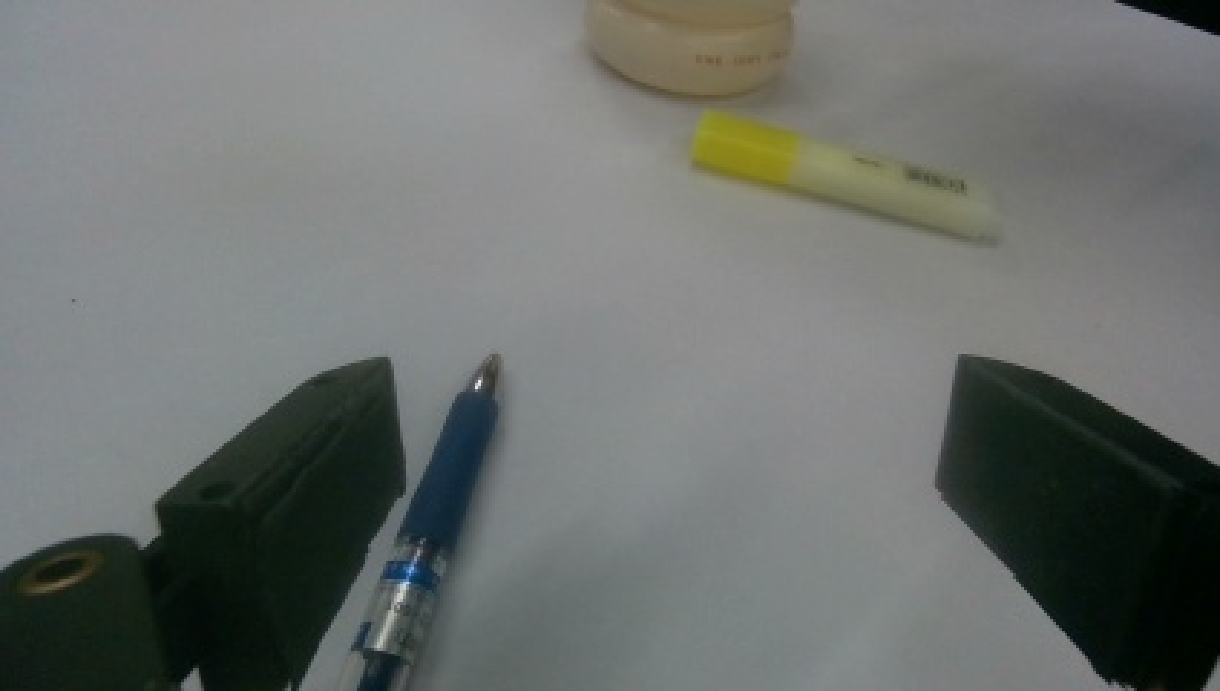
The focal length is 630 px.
object length the yellow highlighter located at (743, 148) = 115 millimetres
the yellow highlighter located at (743, 148) physical width = 19 millimetres
the yellow highlighter located at (743, 148) to the pen located at (392, 634) dist = 203 millimetres
